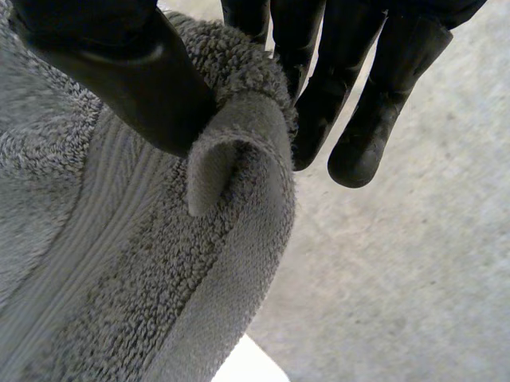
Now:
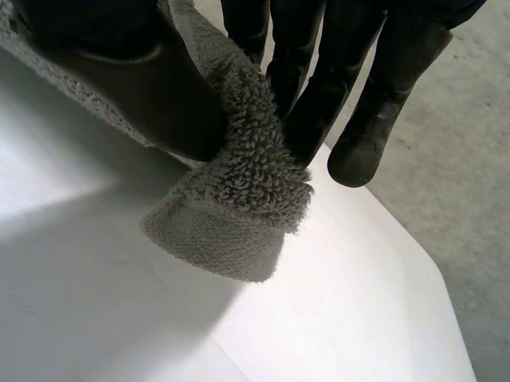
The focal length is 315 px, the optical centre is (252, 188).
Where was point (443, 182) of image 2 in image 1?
[287, 311]
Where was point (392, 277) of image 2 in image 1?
out of view
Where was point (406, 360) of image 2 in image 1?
out of view
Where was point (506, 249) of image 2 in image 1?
[340, 364]
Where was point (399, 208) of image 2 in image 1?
[258, 334]
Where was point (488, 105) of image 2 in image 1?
[308, 251]
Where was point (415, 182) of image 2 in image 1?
[267, 311]
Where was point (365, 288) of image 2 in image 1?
out of view
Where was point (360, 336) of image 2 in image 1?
out of view
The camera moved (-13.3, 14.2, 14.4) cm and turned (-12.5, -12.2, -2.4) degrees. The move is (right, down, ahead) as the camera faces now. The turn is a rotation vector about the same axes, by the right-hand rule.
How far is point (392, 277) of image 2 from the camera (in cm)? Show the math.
In image 1: out of view, so can't triangulate
Depth by eye ≈ 38.4 cm
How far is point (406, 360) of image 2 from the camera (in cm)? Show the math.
In image 1: out of view, so can't triangulate
Depth by eye ≈ 27.4 cm
